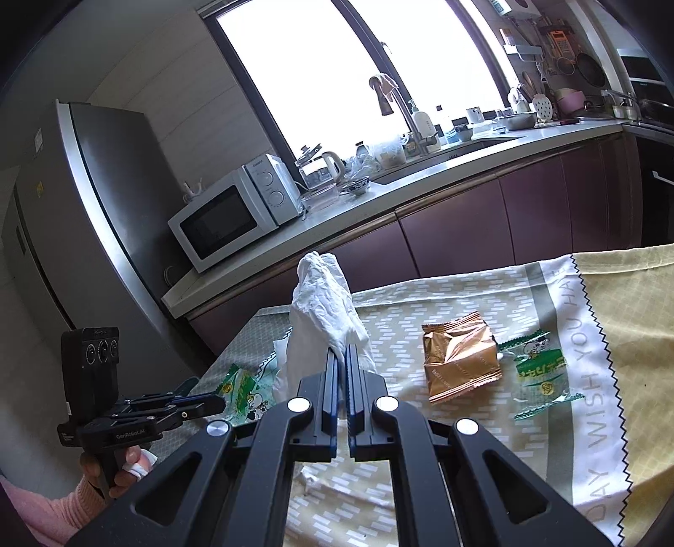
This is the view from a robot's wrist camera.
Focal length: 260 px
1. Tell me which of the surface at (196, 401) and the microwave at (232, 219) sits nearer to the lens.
the surface at (196, 401)
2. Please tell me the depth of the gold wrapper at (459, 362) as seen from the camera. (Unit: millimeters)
203 millimeters
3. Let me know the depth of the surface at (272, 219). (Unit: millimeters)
832 millimeters
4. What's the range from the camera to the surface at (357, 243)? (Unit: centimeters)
67.2 centimeters
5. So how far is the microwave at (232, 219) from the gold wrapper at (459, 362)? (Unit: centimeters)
83.0 centimeters
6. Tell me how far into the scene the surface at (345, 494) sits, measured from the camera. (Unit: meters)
0.169 meters
